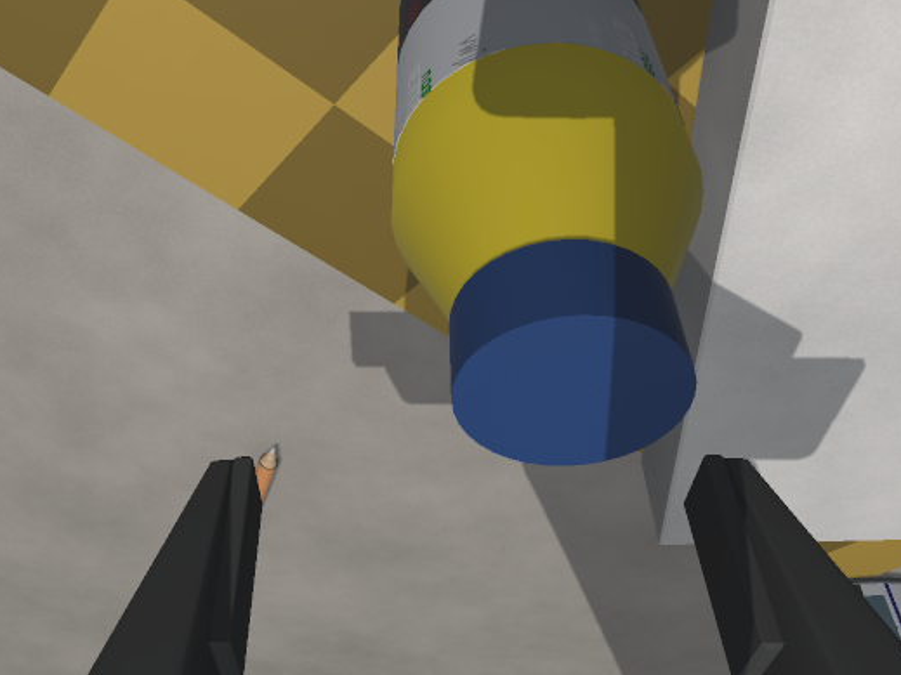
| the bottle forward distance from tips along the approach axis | 3.0 cm |
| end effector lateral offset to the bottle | Right 0.9 cm |
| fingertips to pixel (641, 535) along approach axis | 11.9 cm |
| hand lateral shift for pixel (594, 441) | Right 1.7 cm |
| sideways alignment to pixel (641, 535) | Right 9.7 cm |
